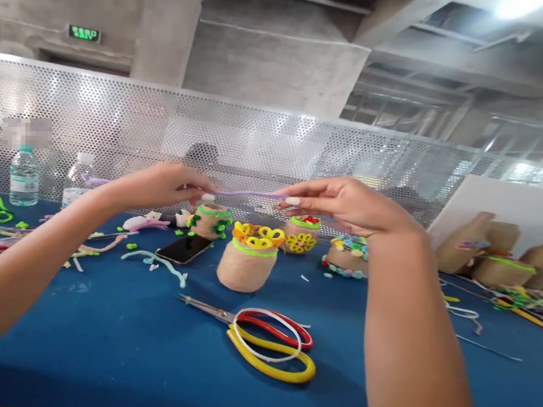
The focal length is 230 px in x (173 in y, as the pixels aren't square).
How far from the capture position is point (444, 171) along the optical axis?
939mm

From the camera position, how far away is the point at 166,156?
625 millimetres

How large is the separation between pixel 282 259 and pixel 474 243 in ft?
2.05

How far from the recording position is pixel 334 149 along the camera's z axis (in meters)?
0.80

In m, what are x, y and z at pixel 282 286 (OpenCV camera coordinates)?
(0.018, 0.221, 0.493)

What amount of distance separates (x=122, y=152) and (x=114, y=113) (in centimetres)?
14.0

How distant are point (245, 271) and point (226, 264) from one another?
0.144ft

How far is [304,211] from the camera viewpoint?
1.055 ft

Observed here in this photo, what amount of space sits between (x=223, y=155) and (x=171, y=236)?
0.35 metres

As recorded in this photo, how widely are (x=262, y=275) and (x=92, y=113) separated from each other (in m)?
0.70

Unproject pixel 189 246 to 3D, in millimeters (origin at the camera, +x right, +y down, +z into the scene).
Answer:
(-230, 164, 628)

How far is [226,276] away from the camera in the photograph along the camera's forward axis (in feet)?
1.32

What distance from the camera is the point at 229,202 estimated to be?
77.4 cm

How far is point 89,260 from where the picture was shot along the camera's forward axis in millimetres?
340

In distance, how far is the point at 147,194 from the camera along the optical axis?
19.7cm

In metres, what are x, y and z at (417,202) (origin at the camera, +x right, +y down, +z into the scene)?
(0.458, -0.004, 0.973)

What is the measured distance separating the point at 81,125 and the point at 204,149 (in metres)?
0.37

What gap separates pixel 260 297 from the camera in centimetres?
42.2
